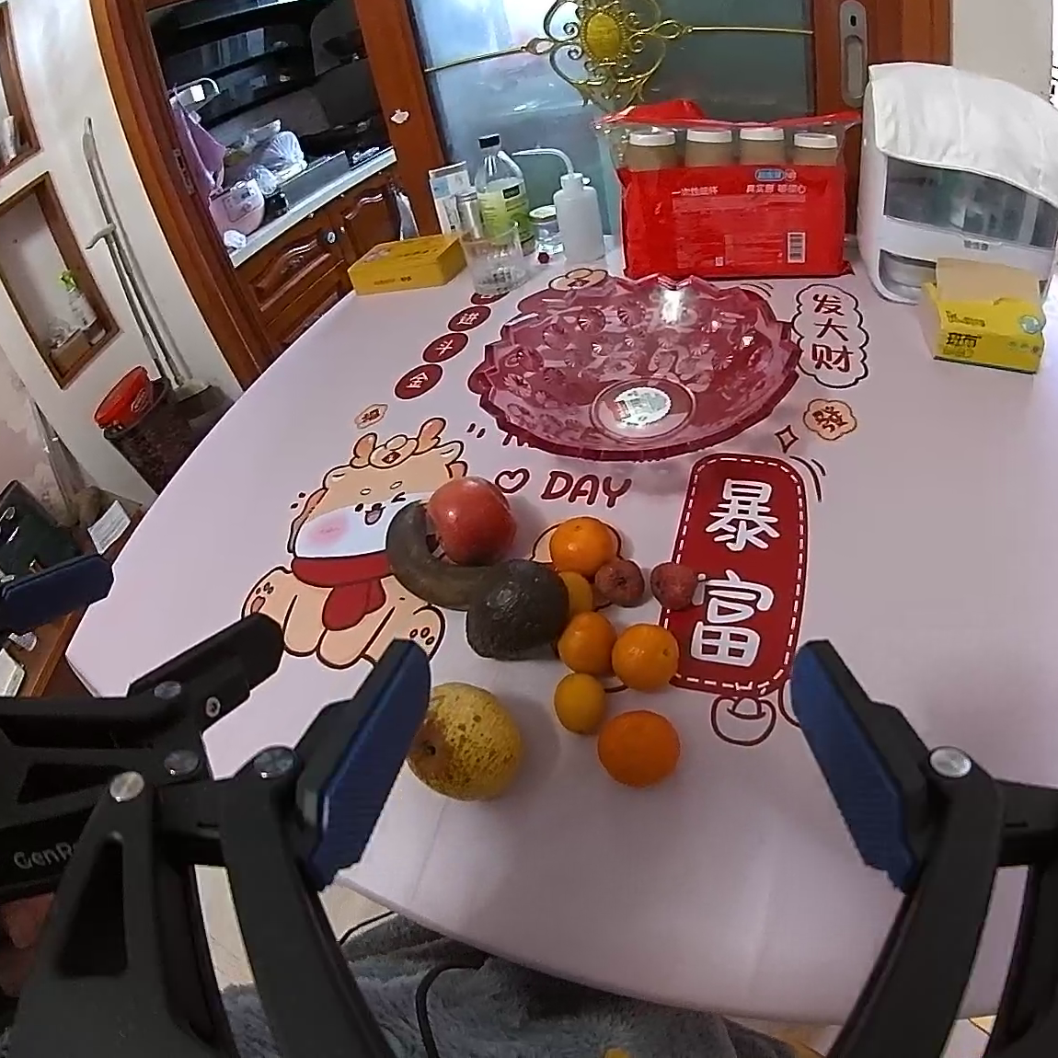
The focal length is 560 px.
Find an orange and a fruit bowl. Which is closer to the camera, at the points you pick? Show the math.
Orange: pixel (636, 744), depth ≈ 28.1 cm
Fruit bowl: pixel (651, 366), depth ≈ 56.0 cm
Comparison: 28.1 < 56.0
Closer: orange
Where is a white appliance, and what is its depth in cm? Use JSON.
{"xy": [973, 166], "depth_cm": 42.0}
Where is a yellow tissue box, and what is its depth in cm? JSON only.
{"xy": [978, 308], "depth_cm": 48.8}
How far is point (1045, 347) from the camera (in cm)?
52.1
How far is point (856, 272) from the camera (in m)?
0.668
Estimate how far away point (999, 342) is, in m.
0.479
